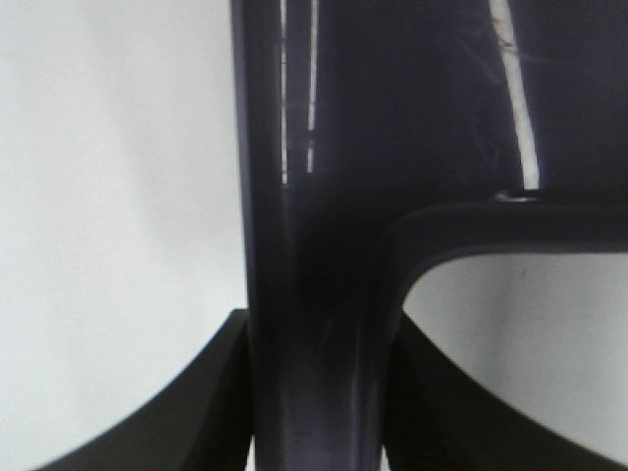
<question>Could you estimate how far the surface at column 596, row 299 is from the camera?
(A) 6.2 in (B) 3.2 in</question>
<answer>(A)</answer>
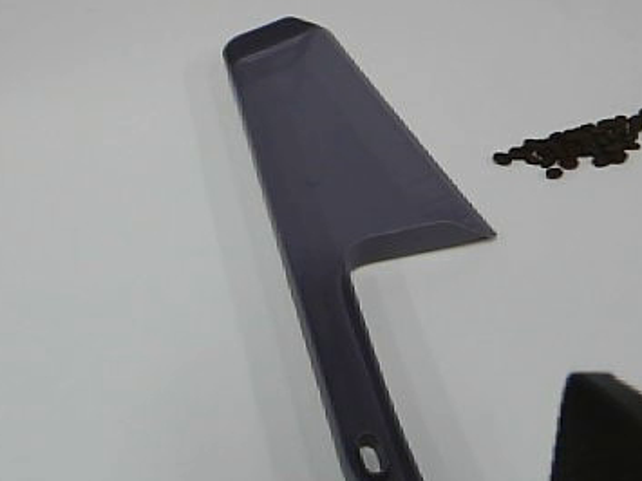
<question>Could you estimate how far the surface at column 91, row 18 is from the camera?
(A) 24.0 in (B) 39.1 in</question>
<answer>(A)</answer>
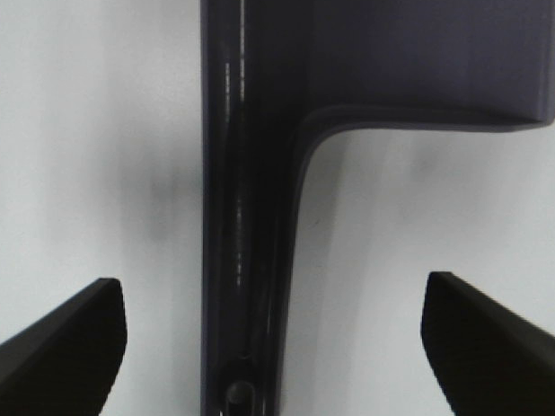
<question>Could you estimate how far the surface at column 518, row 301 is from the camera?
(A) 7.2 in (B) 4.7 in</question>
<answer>(A)</answer>
